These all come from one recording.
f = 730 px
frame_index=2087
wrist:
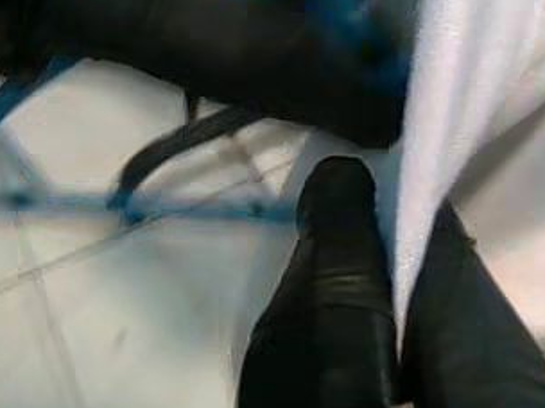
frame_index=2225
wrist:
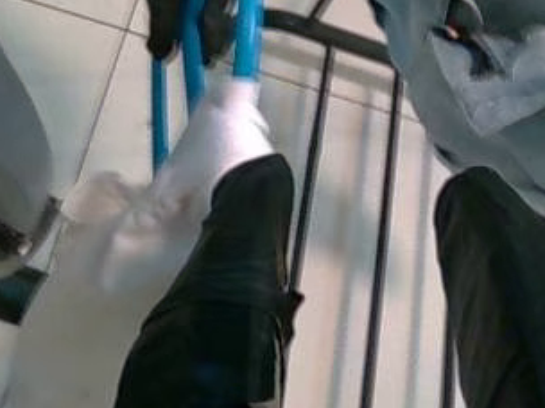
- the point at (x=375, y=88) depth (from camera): 103 cm
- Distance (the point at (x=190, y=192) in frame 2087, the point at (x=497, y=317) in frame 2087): 86 cm
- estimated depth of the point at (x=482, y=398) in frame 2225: 8 cm
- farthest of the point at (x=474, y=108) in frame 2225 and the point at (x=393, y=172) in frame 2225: the point at (x=393, y=172) in frame 2225
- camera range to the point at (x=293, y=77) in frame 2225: 100 cm
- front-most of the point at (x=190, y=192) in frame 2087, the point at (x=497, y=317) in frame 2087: the point at (x=497, y=317) in frame 2087
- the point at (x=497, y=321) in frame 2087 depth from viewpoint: 7 cm
